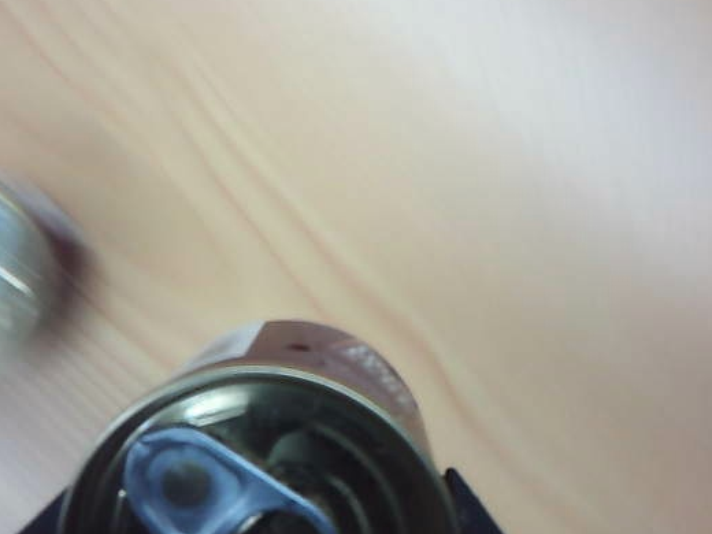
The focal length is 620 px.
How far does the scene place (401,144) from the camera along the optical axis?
202 mm

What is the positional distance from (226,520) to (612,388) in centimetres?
15.6

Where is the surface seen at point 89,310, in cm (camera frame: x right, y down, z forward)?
(-8.6, 1.4, 19.8)

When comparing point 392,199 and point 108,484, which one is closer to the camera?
point 108,484

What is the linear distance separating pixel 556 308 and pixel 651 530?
0.242ft

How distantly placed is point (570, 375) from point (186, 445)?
0.15 meters

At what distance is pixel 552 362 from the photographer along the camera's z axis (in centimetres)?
20.1

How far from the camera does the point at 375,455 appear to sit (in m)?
0.08

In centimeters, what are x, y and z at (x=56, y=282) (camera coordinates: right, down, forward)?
(-9.6, 0.5, 19.8)

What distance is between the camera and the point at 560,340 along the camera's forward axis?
0.661 ft

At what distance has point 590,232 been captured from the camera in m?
0.20

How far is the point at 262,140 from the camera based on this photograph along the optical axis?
20.2cm

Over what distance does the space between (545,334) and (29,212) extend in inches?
6.74

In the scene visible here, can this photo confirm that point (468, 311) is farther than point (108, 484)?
Yes

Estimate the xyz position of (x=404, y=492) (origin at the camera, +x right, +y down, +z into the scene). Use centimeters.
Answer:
(0.6, 3.0, 8.4)

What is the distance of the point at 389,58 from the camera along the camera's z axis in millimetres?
203

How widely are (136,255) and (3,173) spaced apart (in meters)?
0.05

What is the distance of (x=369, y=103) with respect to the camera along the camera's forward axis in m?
0.20

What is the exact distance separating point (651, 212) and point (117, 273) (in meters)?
0.17

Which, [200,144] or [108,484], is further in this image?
[200,144]

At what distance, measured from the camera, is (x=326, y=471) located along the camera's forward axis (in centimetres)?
8.3
